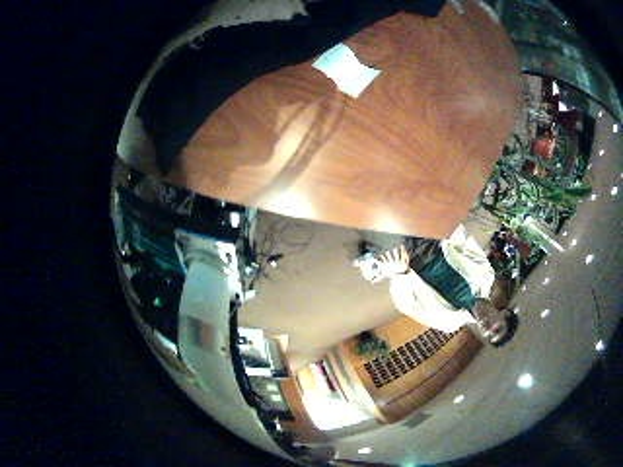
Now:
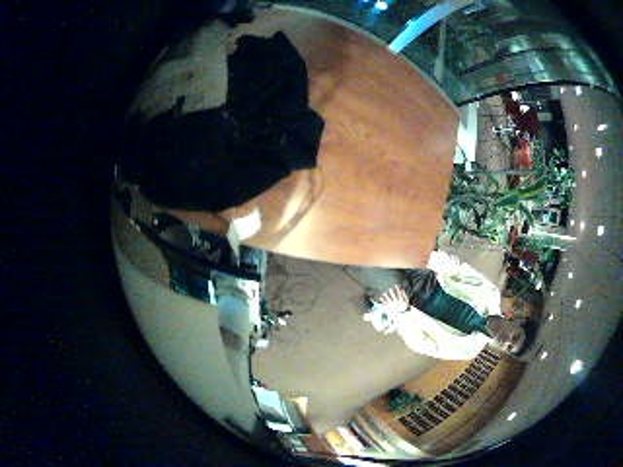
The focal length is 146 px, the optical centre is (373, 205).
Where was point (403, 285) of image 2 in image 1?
[408, 245]
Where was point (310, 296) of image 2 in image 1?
[304, 238]
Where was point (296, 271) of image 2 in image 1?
hidden
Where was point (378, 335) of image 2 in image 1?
[364, 282]
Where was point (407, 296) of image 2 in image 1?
[409, 258]
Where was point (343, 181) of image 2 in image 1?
[392, 92]
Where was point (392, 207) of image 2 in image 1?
[446, 157]
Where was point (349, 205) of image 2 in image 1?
[392, 136]
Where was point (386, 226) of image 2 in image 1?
[431, 183]
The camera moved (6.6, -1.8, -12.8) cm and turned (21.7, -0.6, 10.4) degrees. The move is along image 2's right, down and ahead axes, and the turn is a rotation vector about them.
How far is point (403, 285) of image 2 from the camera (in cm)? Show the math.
Same point in image 1: (408, 245)
Lens distortion: too large to triangulate
Depth by eye ≈ 67.1 cm
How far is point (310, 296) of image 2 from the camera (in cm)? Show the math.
Same point in image 1: (304, 238)
Lens distortion: too large to triangulate
Depth by eye ≈ 101.5 cm
